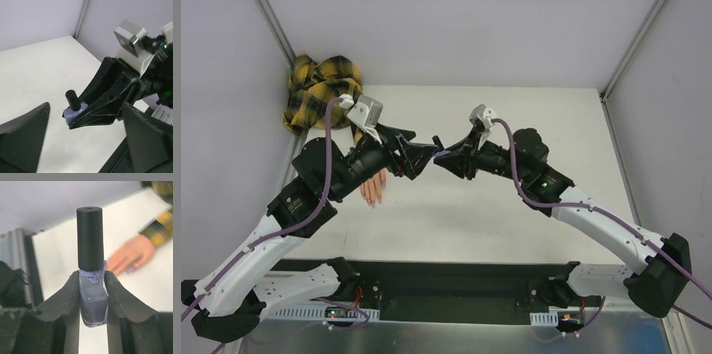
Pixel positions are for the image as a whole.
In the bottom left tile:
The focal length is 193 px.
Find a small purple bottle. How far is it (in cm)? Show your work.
Location: (94, 305)
Endpoints: (79, 267), (106, 266)
Span in pixels = √((106 - 79)² + (267 - 266)²) = 27 px
True span ≈ 1.6 cm
Distance = focal length · true span / span in pixels = 193 · 1.6 / 27 = 11.4 cm
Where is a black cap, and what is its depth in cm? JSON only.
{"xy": [89, 238], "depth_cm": 10.1}
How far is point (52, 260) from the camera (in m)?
0.609
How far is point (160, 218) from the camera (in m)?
0.541
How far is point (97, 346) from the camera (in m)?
0.419
